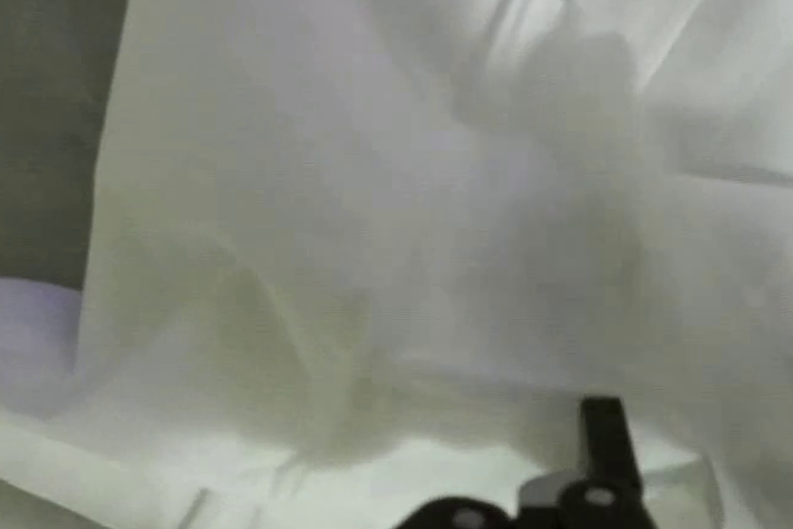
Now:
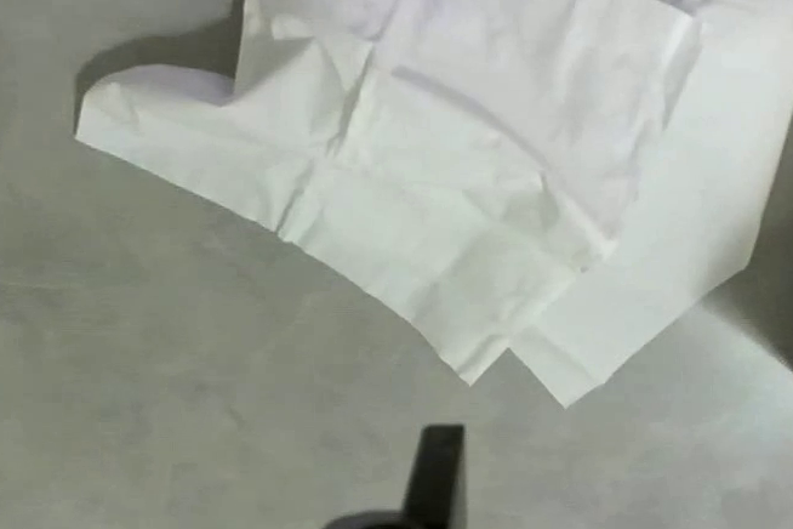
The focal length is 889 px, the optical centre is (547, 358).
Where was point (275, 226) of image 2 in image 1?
out of view
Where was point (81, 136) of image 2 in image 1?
out of view
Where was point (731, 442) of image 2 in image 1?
out of view
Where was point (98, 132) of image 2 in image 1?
out of view
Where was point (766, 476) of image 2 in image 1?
out of view
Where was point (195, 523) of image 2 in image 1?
out of view
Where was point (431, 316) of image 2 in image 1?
out of view
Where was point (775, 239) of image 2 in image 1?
out of view
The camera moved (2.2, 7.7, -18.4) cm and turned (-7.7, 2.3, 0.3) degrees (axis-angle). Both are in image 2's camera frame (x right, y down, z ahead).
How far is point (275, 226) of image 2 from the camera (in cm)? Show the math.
In image 1: out of view, so can't triangulate
Estimated depth ≈ 39.7 cm
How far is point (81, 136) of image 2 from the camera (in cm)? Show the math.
In image 1: out of view, so can't triangulate
Estimated depth ≈ 37.9 cm
